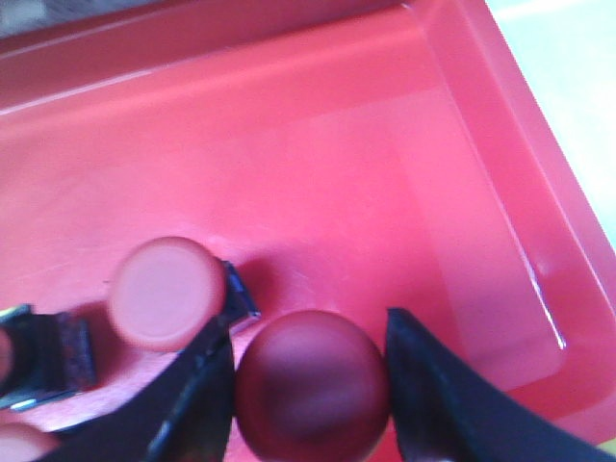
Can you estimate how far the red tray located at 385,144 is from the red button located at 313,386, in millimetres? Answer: 171 millimetres.
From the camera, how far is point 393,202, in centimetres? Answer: 24 centimetres.
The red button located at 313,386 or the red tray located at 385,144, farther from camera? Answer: The red tray.
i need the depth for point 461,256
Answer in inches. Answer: 9 inches.
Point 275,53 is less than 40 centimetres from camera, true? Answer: Yes.
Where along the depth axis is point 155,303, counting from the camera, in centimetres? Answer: 16 centimetres.
